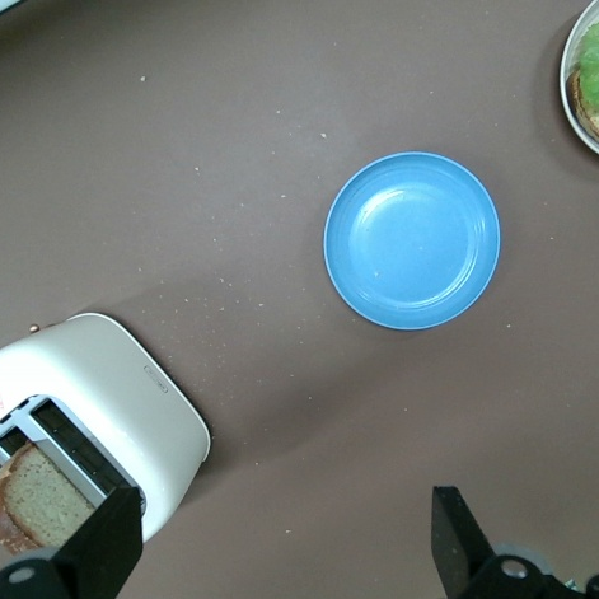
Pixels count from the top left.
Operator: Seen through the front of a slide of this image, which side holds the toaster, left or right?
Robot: left
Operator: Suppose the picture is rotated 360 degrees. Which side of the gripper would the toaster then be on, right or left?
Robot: left
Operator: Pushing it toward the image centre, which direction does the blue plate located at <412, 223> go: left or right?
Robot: left
